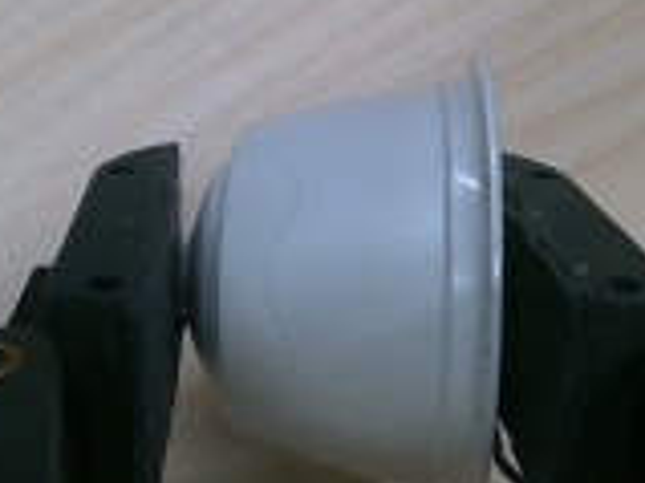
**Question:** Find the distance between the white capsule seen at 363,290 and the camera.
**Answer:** 84 mm.

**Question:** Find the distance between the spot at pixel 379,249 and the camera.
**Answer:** 85 mm.

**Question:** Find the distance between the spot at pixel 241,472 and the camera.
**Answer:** 126 mm.

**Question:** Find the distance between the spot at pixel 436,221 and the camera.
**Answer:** 85 mm.

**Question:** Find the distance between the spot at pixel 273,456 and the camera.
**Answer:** 128 mm.

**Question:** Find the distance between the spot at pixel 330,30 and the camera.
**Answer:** 157 mm.

